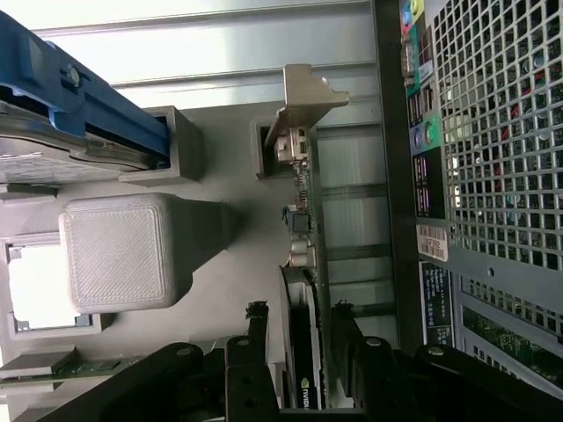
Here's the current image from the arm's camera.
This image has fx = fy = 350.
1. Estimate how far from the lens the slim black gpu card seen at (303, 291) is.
approximately 5.9 in
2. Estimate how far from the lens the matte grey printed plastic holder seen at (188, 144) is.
approximately 7.8 in
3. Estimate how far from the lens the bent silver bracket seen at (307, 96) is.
approximately 4.0 in
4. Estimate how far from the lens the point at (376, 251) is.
approximately 9.0 in
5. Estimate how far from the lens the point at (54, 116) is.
approximately 3.6 in
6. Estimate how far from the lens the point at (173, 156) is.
approximately 7.2 in
